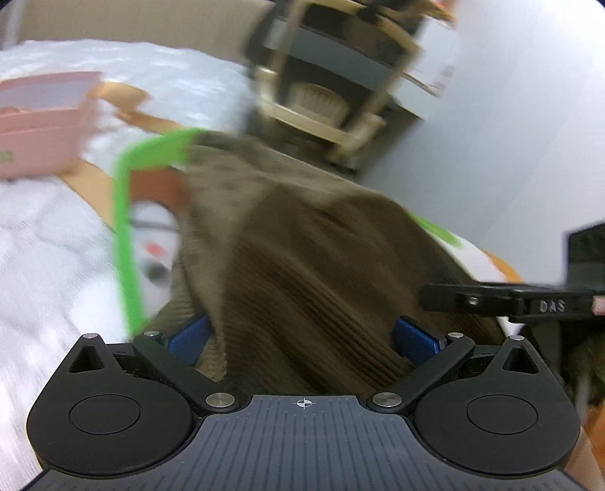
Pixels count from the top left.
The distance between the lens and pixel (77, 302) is 119 mm.
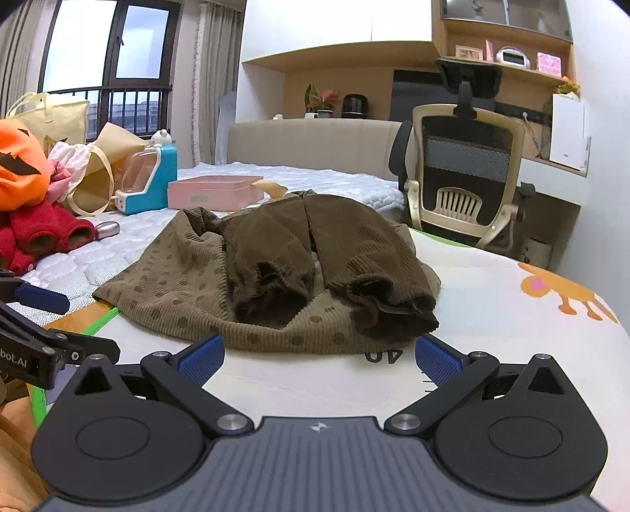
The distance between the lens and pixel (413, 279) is 257 mm.
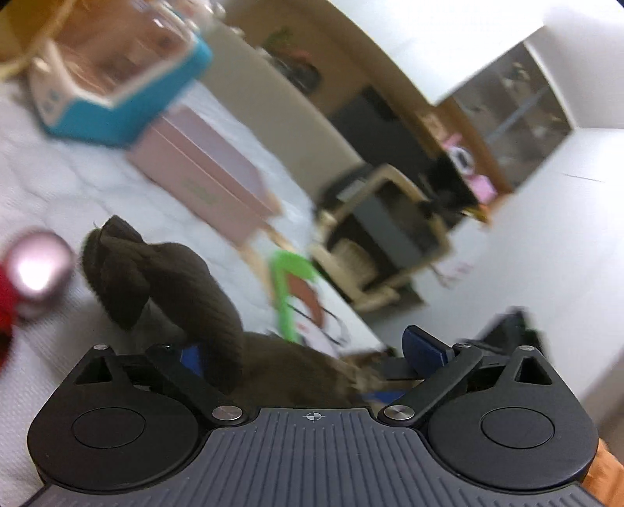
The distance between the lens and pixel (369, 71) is 1541 mm.
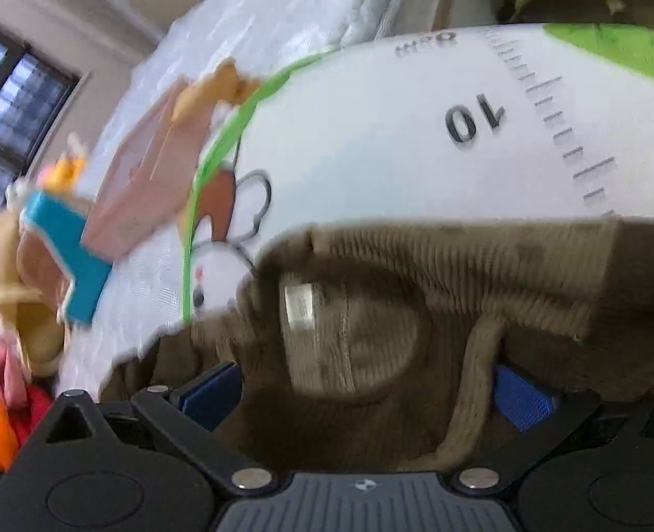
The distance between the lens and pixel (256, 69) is 471 mm.
